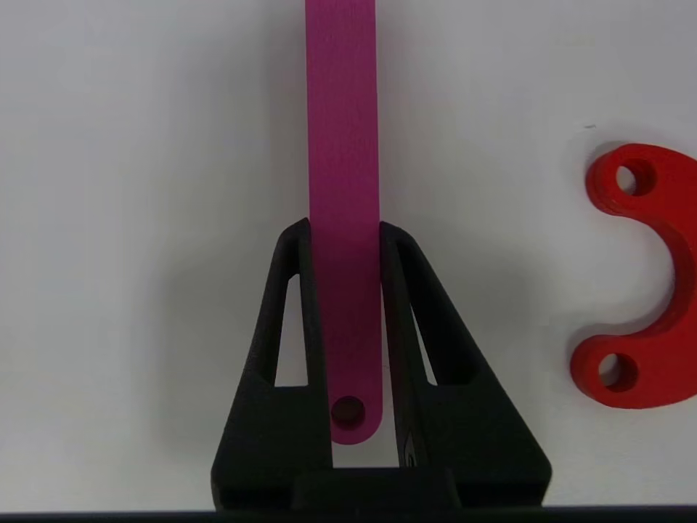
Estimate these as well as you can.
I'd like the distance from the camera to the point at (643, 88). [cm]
14 cm
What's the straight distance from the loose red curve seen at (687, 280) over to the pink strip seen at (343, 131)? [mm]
100 mm
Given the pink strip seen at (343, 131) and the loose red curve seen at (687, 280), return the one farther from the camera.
The loose red curve
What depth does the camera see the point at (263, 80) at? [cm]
13 cm
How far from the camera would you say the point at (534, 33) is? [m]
0.14 m
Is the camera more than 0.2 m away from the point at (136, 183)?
No
